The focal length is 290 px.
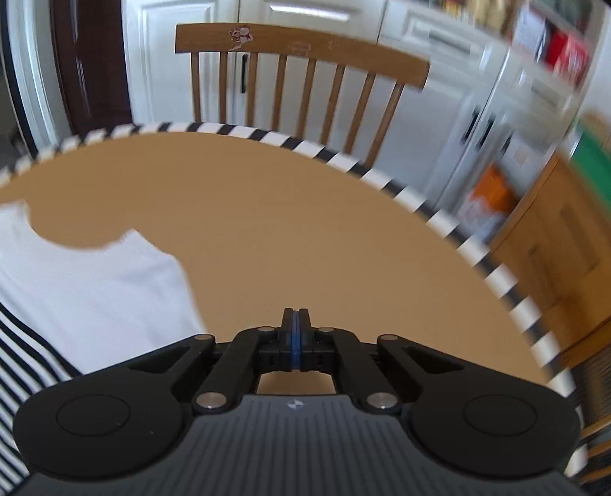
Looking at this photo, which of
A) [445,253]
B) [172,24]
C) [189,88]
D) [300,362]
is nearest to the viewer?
[300,362]

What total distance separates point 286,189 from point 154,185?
141 mm

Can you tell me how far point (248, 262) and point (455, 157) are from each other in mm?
999

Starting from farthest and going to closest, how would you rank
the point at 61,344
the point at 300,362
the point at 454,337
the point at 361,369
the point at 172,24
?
the point at 172,24 → the point at 454,337 → the point at 61,344 → the point at 300,362 → the point at 361,369

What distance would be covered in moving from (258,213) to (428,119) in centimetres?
85.9

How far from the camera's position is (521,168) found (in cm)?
66.6

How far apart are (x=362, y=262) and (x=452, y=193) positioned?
1.011 metres

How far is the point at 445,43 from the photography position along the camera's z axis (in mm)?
659

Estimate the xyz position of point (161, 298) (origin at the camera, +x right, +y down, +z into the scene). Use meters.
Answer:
(-0.107, 0.037, 0.198)

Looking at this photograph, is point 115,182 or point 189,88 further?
point 189,88

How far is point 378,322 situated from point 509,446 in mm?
179

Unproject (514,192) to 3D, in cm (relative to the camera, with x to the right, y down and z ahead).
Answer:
(63.4, -17.0, 70.7)

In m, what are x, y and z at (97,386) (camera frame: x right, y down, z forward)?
(-0.049, 0.033, 0.050)

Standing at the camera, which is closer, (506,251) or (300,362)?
(300,362)

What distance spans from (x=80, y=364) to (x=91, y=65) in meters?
1.811

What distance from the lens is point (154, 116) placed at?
37.43 inches

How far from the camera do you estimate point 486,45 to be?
0.621 metres

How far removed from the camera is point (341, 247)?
0.256 meters

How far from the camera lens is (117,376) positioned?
56 millimetres

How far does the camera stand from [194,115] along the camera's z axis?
533mm

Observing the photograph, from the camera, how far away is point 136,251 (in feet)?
0.720

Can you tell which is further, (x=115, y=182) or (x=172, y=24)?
(x=172, y=24)

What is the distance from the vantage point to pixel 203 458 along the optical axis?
0.038 metres
